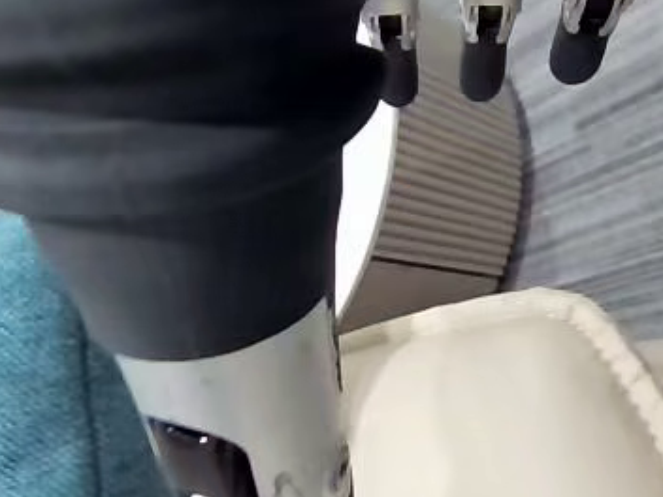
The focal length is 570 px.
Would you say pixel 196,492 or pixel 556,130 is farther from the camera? pixel 556,130
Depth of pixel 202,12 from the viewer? 4.5 cm
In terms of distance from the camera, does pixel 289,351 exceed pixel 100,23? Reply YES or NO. YES
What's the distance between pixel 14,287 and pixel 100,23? 19.3 cm
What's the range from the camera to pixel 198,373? 6.4 cm
